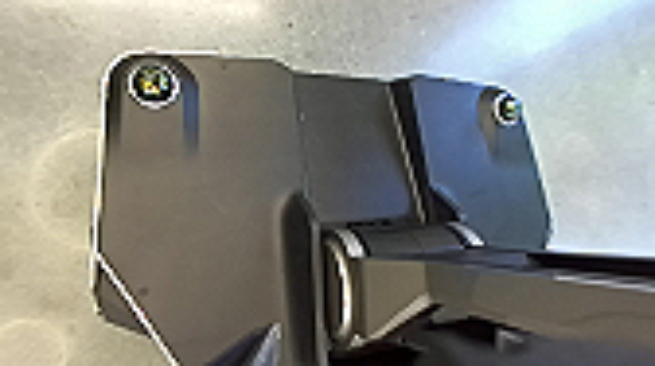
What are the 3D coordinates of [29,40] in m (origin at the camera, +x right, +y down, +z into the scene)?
(-0.544, -0.261, 0.645)

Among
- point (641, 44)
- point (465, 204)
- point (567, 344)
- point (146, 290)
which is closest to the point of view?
point (567, 344)

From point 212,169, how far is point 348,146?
206 mm

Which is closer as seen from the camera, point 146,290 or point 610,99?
point 146,290

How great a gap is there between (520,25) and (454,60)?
0.295m

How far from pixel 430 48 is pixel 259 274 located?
2.670 feet

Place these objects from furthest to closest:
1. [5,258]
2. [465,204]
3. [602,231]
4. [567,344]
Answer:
[602,231] > [5,258] > [465,204] > [567,344]

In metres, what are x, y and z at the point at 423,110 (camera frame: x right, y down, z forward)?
(0.148, -0.112, 0.549)

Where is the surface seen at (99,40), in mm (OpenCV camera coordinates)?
(-444, -278, 687)

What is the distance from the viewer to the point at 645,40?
126.0 centimetres

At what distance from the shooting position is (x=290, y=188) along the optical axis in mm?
435

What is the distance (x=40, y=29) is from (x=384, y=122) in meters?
0.654

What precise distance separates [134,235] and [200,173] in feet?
0.315

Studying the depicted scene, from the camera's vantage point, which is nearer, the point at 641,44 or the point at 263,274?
the point at 263,274

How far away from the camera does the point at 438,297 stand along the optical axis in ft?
0.999

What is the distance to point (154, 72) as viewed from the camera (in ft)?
1.332

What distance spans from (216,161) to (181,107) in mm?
77

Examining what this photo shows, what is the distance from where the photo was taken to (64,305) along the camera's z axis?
62.7 cm

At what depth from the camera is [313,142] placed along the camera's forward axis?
1.668ft

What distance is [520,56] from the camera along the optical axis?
1058 millimetres

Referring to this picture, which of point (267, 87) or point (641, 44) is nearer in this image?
point (267, 87)

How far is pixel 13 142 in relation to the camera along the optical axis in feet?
2.055

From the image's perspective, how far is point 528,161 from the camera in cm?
59.9
